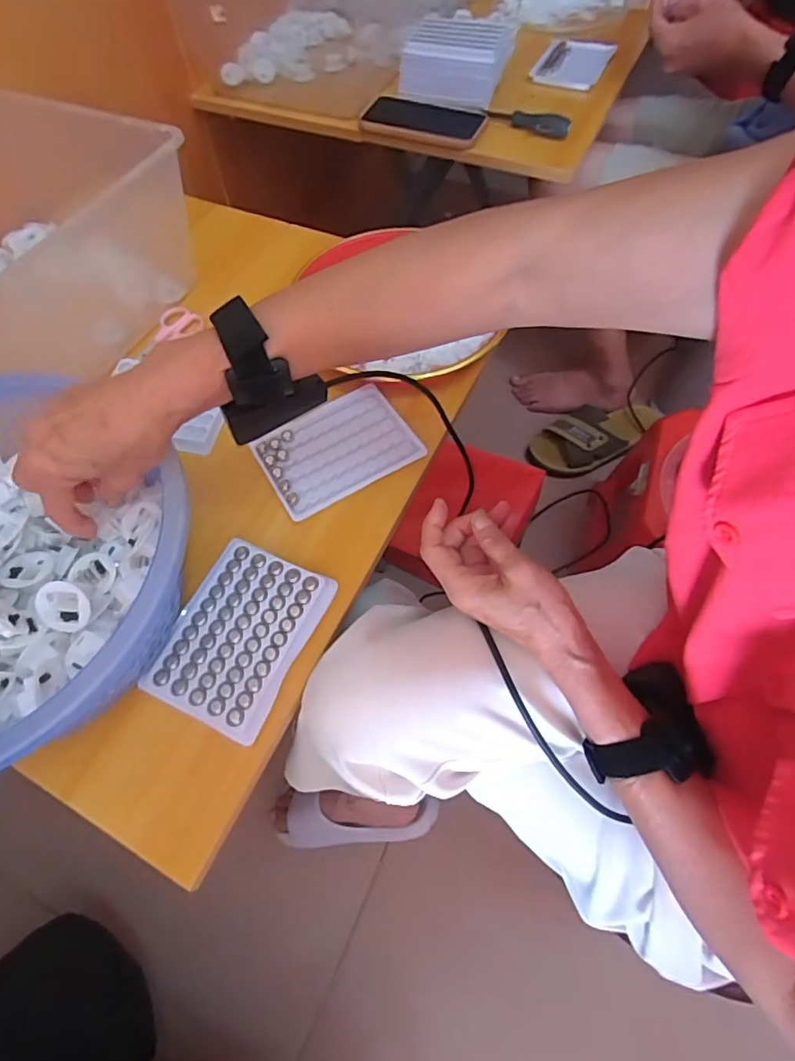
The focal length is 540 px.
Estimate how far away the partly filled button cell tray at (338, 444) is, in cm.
47.2
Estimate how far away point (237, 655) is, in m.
0.387
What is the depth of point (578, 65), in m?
0.803
